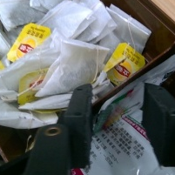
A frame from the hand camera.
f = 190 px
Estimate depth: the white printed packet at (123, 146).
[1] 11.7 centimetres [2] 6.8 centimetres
[1]
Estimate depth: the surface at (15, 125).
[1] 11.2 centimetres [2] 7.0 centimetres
[1]
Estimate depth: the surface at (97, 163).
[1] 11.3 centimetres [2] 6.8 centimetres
[1]
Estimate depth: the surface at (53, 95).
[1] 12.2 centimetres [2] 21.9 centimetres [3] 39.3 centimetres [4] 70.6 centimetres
[1]
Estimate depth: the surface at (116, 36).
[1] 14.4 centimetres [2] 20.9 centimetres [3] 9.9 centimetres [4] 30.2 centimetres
[1]
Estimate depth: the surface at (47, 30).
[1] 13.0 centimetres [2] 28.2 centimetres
[1]
